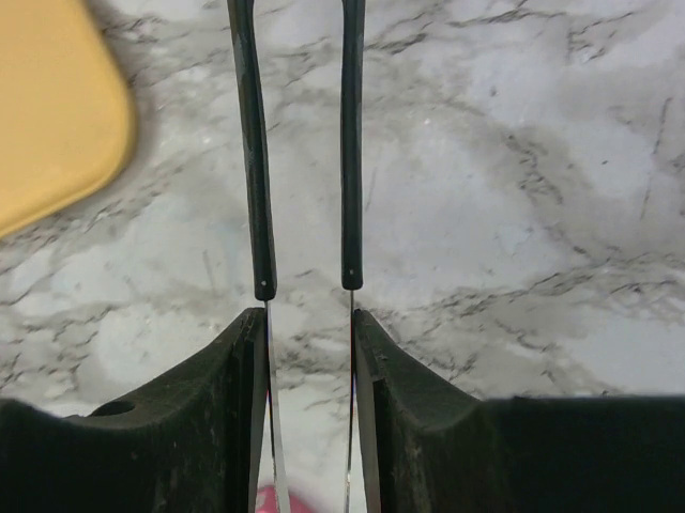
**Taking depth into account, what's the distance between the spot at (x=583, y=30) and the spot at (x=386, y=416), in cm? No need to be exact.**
roughly 20 centimetres

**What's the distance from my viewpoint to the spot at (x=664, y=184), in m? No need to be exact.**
roughly 0.21 metres

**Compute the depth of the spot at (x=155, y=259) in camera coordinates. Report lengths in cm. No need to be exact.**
roughly 21 centimetres

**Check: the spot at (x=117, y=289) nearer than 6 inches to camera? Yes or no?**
no

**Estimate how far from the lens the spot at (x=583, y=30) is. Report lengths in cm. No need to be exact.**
roughly 20 centimetres

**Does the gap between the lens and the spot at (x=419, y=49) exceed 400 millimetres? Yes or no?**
no

